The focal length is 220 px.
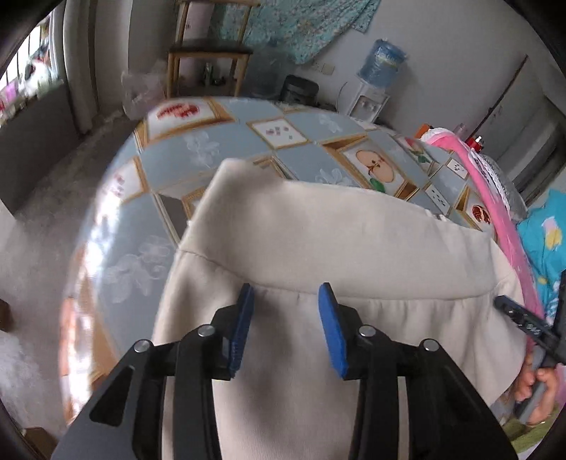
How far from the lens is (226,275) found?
11.9cm

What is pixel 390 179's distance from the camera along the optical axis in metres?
0.281

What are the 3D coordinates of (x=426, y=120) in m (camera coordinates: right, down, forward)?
(1.368, -1.127, 1.512)

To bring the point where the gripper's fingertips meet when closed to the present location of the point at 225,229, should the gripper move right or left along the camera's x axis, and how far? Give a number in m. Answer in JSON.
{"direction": "left", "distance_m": 0.036}

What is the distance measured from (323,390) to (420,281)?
0.114m

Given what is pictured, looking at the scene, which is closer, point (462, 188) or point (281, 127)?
point (281, 127)

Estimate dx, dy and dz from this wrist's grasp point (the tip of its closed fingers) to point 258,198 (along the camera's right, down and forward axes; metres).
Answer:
(-0.018, -0.064, 0.025)

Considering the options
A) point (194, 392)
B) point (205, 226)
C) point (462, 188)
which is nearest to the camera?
point (194, 392)

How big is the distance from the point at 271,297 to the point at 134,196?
147 millimetres

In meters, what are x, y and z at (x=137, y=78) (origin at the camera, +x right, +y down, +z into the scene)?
(-0.779, -0.851, 0.720)

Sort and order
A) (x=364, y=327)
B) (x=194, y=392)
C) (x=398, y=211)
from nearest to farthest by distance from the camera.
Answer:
(x=194, y=392) < (x=364, y=327) < (x=398, y=211)

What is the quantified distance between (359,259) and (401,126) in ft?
6.890

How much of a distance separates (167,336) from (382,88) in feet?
5.855

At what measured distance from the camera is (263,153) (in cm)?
22.8

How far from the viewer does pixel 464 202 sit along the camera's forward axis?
334 millimetres

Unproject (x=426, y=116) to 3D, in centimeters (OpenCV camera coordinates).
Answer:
(135.6, -114.7, 148.5)

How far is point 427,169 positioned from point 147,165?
474mm

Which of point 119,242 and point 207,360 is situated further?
point 119,242

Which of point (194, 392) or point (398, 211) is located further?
point (398, 211)

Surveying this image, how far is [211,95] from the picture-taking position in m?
1.142

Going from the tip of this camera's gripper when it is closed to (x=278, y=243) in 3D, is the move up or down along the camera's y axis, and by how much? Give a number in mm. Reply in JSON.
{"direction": "up", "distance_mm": 32}

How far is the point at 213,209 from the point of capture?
0.134m

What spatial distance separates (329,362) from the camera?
4.17 inches

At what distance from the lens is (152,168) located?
0.176 m

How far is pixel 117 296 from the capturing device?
0.376 feet

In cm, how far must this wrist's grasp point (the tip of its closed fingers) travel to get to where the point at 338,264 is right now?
4.4

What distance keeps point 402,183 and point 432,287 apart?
7.79 inches
